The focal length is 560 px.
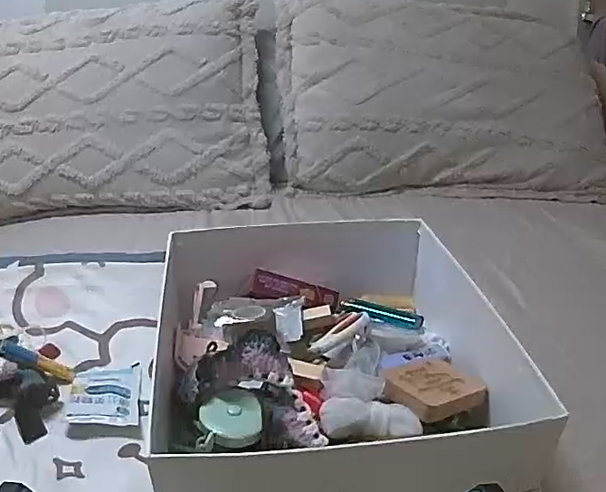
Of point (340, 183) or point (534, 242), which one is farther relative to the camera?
point (340, 183)

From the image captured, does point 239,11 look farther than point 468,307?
Yes

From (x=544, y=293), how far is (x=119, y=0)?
1134 mm

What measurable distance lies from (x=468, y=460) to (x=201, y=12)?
0.851 m

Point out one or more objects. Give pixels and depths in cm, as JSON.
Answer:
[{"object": "white box", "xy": [339, 484], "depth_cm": 30.0}, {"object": "blue-white packet", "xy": [104, 393], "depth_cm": 47.0}]

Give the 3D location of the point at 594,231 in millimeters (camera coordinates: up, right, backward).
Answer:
(41, 503, -872)

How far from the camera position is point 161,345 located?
1.289ft

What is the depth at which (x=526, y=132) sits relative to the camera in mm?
1001

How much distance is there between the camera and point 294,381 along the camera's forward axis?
42.4 cm

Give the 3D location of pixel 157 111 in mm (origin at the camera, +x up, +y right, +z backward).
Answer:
(232, -238, -903)

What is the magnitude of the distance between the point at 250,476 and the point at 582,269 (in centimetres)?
64.8

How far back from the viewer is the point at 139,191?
91.5 centimetres

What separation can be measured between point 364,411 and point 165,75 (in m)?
0.714

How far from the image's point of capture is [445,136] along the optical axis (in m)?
0.976

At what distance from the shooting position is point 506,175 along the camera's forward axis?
39.47 inches

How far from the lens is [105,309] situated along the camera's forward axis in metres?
0.593

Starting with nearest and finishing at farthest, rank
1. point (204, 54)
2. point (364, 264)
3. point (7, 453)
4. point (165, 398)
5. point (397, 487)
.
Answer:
point (397, 487)
point (165, 398)
point (7, 453)
point (364, 264)
point (204, 54)

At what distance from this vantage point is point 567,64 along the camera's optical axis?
3.431 feet
